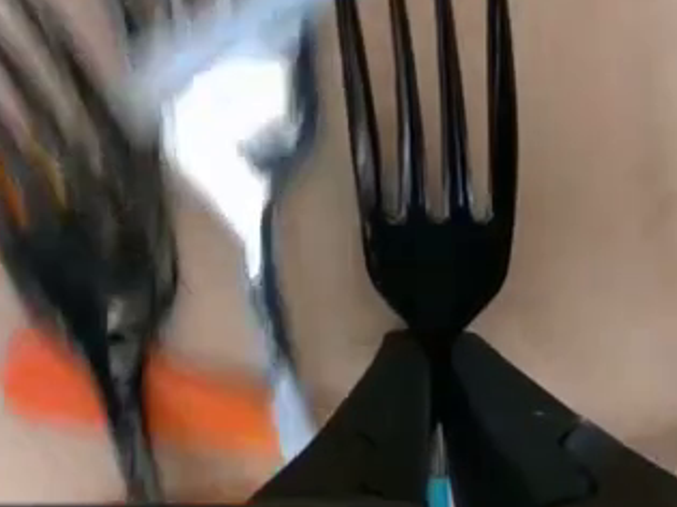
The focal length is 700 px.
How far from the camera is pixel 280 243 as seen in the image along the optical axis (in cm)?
10.6

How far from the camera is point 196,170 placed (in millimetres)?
100

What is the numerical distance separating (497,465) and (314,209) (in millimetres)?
46

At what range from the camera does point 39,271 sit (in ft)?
0.349

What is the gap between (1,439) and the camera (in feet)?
0.400

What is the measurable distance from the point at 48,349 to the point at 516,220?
76 millimetres

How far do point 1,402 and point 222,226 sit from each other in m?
0.052

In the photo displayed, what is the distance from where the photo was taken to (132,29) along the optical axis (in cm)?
9.4

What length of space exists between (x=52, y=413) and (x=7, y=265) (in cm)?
2.7

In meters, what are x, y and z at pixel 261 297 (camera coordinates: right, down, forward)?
(-0.012, 0.007, 0.109)

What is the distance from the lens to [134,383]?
0.112m

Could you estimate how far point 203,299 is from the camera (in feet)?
0.359

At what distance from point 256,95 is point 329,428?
0.047m

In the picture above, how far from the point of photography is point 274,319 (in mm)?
110

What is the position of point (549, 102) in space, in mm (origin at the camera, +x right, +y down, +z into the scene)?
(30, -22, 97)

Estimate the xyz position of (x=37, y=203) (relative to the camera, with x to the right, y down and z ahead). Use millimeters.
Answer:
(-43, -7, 103)

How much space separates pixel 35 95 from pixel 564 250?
80mm

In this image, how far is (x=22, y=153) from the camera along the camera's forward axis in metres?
0.100
